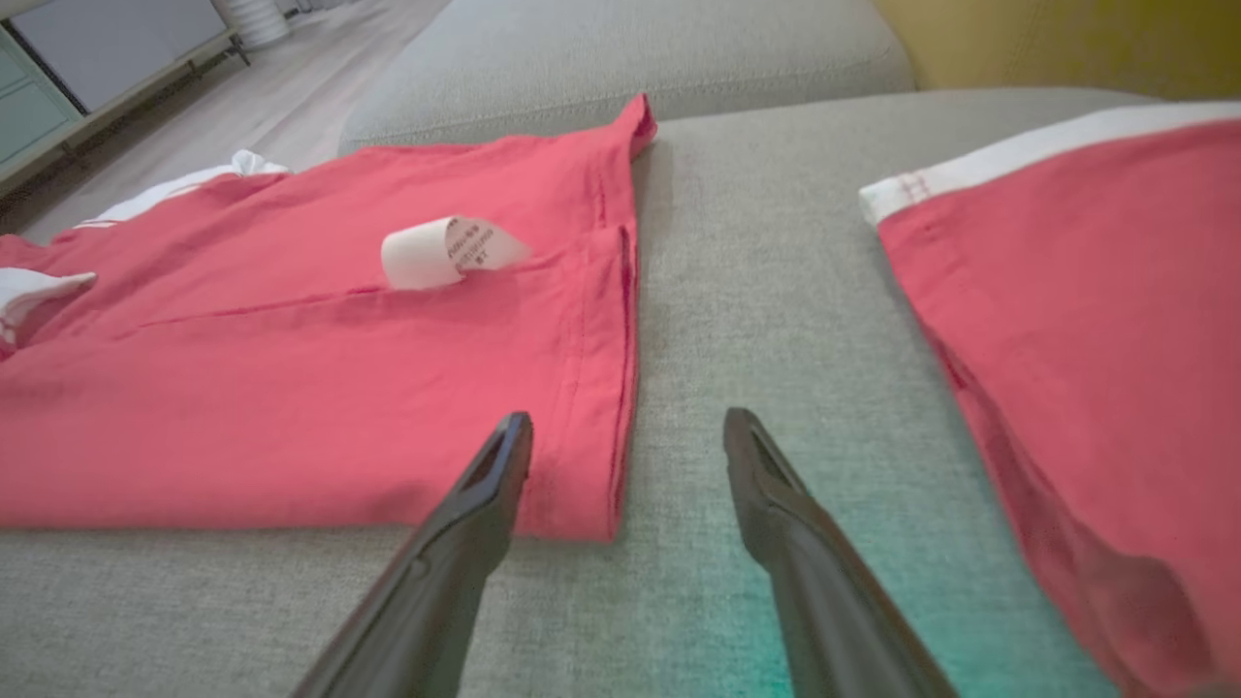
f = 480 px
To get the garment located at (292, 387) to the white care label, which way does it have to go in the frame: down or up?
Up.
If the fingers spread to 40 millimetres, is the white care label too wide for them? (yes/no)
No.
